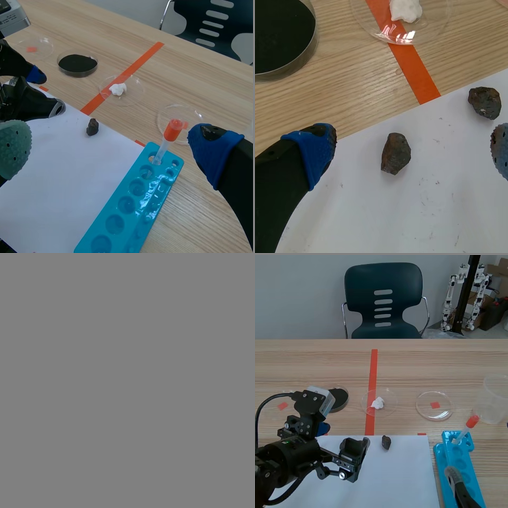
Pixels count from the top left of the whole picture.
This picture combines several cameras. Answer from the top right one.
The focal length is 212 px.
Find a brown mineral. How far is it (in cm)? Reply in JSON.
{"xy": [396, 153], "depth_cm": 13.2}
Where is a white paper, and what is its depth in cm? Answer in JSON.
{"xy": [437, 213], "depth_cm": 14.7}
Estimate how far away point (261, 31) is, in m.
0.16
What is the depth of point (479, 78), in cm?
18.2
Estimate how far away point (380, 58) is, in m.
0.17
